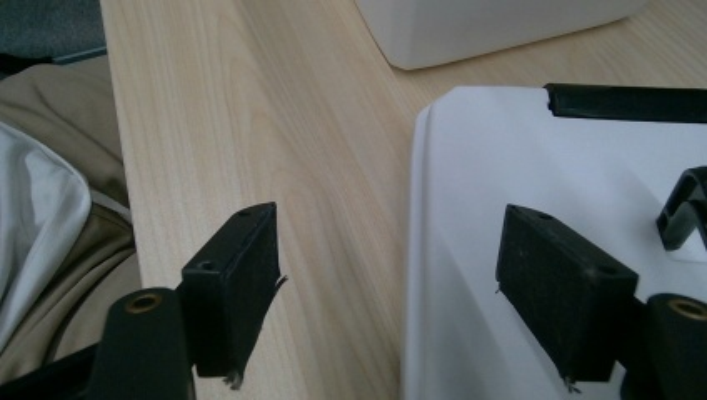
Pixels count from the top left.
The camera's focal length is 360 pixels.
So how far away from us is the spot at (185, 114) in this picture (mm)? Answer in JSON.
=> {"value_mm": 193}
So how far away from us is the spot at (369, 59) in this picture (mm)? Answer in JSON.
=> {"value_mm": 205}
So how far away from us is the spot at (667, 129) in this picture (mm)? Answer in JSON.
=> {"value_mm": 146}
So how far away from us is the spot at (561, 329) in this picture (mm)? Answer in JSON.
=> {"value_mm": 74}
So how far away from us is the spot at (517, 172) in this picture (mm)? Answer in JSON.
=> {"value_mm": 140}
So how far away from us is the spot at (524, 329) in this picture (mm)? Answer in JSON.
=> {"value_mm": 115}
